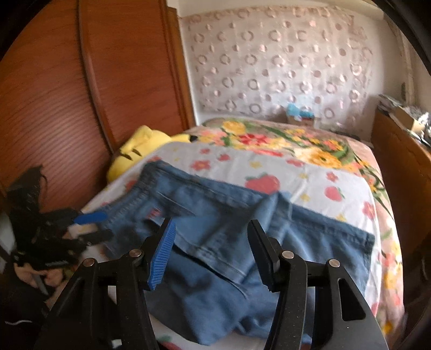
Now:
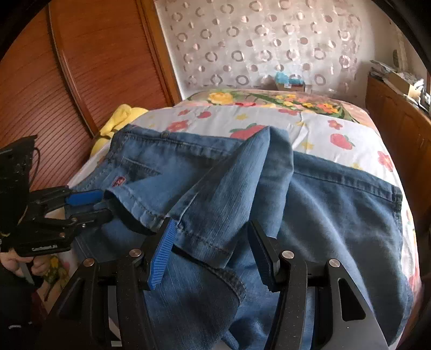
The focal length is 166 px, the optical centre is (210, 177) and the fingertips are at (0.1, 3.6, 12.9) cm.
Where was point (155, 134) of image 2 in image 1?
[186, 177]
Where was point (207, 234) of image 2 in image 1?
[232, 262]
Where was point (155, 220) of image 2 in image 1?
[194, 249]
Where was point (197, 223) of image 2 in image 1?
[225, 253]
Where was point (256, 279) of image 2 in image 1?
[259, 291]
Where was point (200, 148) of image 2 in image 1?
[224, 196]
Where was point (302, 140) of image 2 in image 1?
[301, 192]
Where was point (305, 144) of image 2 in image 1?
[303, 196]
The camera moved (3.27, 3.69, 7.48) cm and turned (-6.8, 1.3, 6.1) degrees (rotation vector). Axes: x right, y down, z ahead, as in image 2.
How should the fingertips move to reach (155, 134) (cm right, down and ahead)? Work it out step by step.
Match in image 1: (186, 177)
Lens distortion: too large to triangulate
Depth by eye: about 25.8 cm
Right of the camera: about -9.3 cm
Down from the camera: about -7.2 cm
Offset = (right, down, depth) - fingertips = (-9.3, -7.2, 25.8) - (0.1, 3.6, 12.9) = (-9.4, -10.8, 12.9) cm
If I closed now, would that point be between the fingertips? no
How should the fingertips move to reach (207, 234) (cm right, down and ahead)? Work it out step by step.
Match in image 1: (232, 262)
Lens distortion: too large to triangulate
Depth by eye: about 11.3 cm
Right of the camera: about -0.3 cm
Down from the camera: about 4.0 cm
Offset = (right, down, depth) - fingertips = (-0.3, 4.0, 11.3) - (0.1, 3.6, 12.9) = (-0.4, 0.4, -1.6) cm
If I closed now, would that point be between the fingertips? yes
